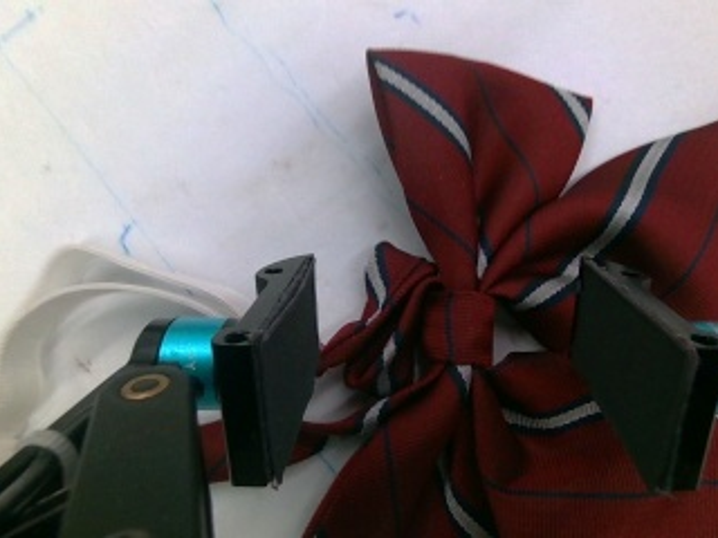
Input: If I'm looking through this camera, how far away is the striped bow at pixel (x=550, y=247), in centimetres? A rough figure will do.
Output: 11 centimetres.
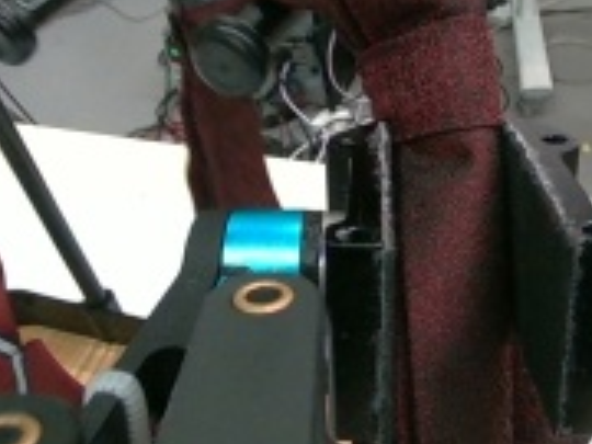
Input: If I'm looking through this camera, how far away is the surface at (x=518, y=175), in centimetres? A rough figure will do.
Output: 9 centimetres.
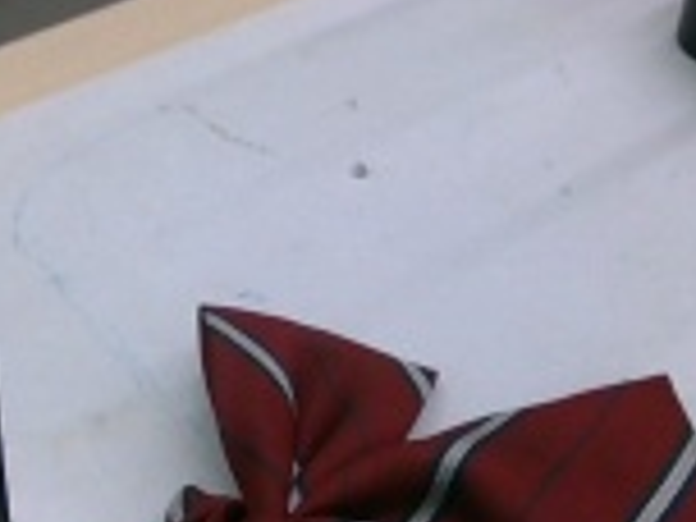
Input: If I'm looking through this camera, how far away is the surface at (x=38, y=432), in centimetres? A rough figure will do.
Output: 22 centimetres.
